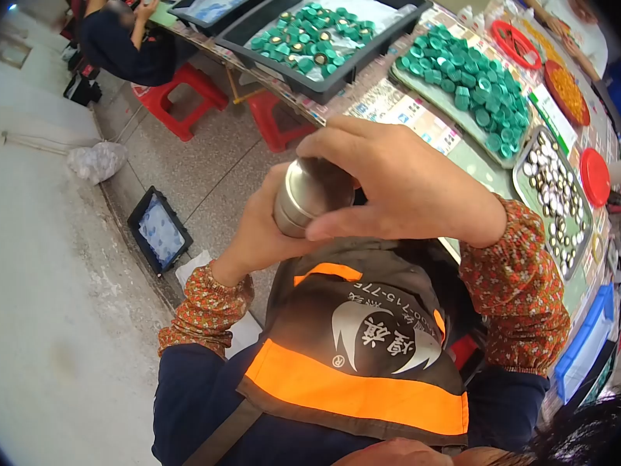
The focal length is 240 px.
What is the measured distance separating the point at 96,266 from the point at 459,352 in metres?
1.706

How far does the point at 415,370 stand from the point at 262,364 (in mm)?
171

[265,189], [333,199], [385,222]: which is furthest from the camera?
[265,189]

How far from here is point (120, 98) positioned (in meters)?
1.461

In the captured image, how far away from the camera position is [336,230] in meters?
0.182

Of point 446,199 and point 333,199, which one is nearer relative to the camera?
point 446,199

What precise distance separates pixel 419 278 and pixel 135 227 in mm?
1620

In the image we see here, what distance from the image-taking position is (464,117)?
1.260 ft

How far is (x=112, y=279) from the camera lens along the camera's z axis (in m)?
0.899

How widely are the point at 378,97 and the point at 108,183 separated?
2.024 metres

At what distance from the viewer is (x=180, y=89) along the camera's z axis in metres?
1.335

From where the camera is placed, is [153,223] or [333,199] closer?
[333,199]

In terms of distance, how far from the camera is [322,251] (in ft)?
1.544

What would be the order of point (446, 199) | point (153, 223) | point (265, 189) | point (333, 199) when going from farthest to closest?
point (153, 223), point (265, 189), point (333, 199), point (446, 199)

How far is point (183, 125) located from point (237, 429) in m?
1.437

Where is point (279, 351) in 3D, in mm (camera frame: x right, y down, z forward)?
(-34, 131, 239)

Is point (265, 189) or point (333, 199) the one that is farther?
point (265, 189)

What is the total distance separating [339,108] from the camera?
0.429m

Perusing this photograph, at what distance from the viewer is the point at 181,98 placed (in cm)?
133.8

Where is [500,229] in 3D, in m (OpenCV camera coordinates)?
(0.141, -0.003, 0.136)

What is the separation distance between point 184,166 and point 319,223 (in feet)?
4.609

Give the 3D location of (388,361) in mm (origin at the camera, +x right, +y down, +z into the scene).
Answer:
(94, 152, 244)

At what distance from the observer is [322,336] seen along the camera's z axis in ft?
0.844
